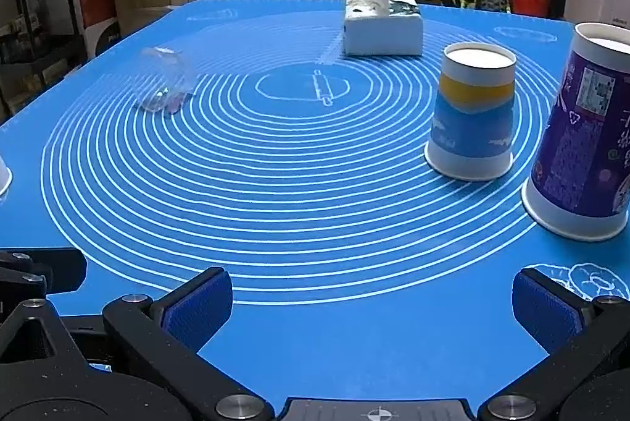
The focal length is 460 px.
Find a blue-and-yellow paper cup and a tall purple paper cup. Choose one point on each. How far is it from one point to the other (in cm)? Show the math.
Blue-and-yellow paper cup: at (468, 146), depth ≈ 32.0 cm
Tall purple paper cup: at (577, 188), depth ≈ 26.6 cm
Difference in the image plane ≈ 6.6 cm
Depth difference = 32.0 − 26.6 = 5.4 cm
Distance = √(difference in the image plane² + depth difference²) = √(6.6² + 5.4²) = 8.5 cm
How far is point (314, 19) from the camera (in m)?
0.65
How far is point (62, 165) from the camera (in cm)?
33.9
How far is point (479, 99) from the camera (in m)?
0.30
